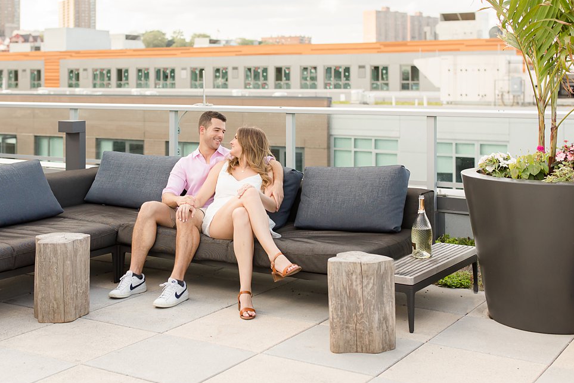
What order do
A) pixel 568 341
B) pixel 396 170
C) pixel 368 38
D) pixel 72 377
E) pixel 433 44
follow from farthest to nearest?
1. pixel 368 38
2. pixel 433 44
3. pixel 396 170
4. pixel 568 341
5. pixel 72 377

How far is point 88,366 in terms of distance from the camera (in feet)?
10.7

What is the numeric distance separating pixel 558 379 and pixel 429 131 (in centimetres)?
256

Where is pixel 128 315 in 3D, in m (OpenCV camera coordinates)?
(-0.83, 0.66, 4.03)

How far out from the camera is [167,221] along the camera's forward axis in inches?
179

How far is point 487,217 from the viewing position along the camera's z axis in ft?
13.2

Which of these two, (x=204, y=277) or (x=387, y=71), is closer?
(x=204, y=277)

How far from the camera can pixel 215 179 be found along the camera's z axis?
4565mm

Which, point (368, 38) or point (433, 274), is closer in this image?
point (433, 274)

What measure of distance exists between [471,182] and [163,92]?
3693 centimetres

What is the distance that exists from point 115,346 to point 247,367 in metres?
0.65

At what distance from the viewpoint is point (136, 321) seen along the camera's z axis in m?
3.94

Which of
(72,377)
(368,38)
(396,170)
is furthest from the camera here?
(368,38)

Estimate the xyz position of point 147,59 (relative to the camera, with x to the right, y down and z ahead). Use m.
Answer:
(-11.84, -11.19, 64.47)

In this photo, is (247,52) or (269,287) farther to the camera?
(247,52)

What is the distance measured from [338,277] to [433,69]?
48237 millimetres

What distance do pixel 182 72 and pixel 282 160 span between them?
6014 cm

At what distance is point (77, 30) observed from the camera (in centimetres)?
6883

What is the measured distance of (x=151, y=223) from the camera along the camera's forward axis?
4456 mm

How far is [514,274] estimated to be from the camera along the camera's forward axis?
3935 mm

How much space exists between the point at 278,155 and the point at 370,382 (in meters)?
2.88

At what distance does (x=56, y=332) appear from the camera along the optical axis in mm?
3709

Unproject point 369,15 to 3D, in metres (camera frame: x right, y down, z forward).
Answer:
(8.15, -17.47, 76.56)
